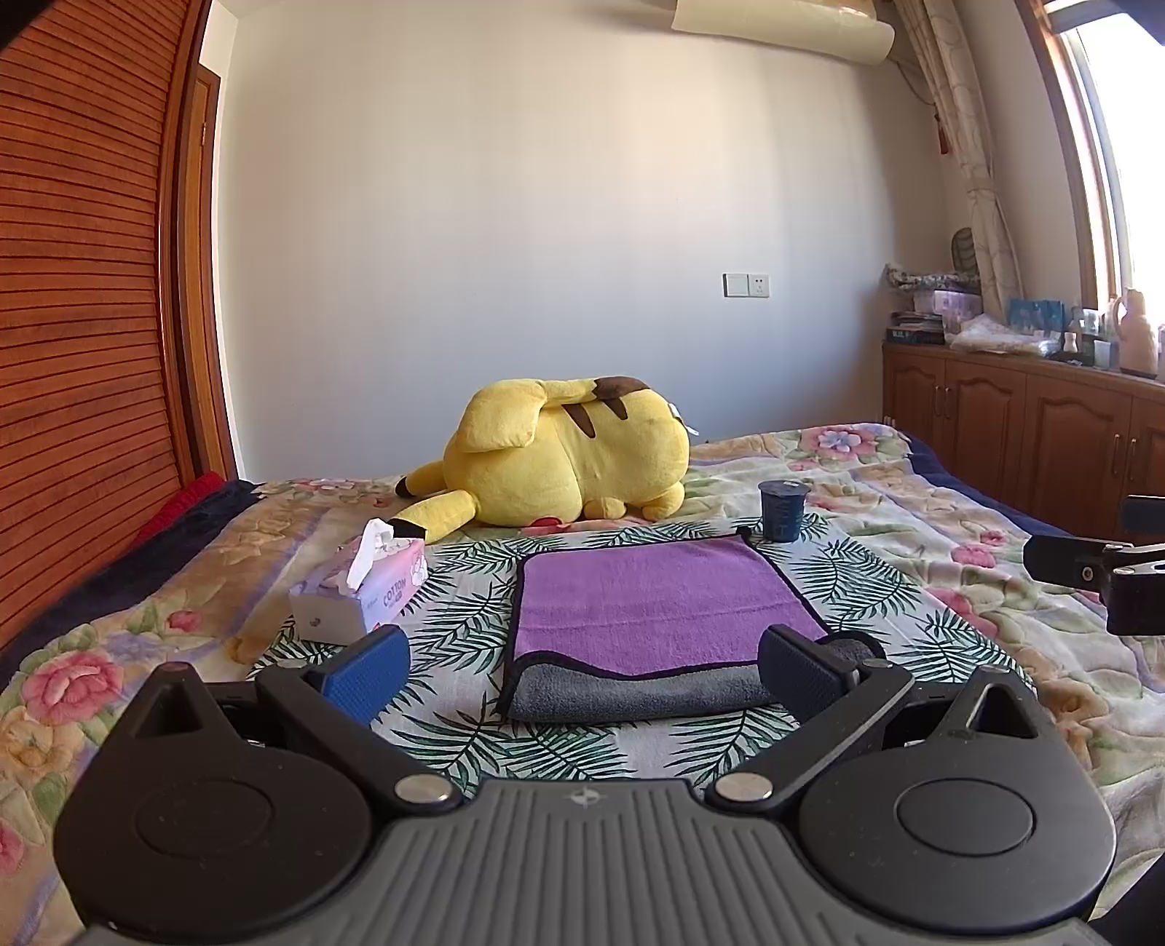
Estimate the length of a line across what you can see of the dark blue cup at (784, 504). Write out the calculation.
Physical size: about 7.8 cm
Opposite edges: (784, 481), (784, 542)
Apparent size = 542 - 481 = 61 px
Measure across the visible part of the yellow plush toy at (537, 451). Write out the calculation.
Physical size: about 21.3 cm
Opposite edges: (531, 380), (544, 517)
Apparent size = sqrt((544 - 531)^2 + (517 - 380)^2) = 138 px
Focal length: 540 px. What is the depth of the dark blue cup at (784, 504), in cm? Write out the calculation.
Distance = focal length * physical size / apparent size = 540 * 7.8 / 61 = 69.0 cm
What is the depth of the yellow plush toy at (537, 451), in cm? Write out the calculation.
Distance = focal length * physical size / apparent size = 540 * 21.3 / 138 = 83.3 cm
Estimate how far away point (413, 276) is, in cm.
165.2
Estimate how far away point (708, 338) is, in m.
1.793
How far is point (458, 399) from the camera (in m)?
1.801
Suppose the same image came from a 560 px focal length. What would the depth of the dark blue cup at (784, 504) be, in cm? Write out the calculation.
Distance = focal length * physical size / apparent size = 560 * 7.8 / 61 = 71.6 cm
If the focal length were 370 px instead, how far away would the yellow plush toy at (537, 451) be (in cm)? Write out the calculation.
Distance = focal length * physical size / apparent size = 370 * 21.3 / 138 = 57.1 cm
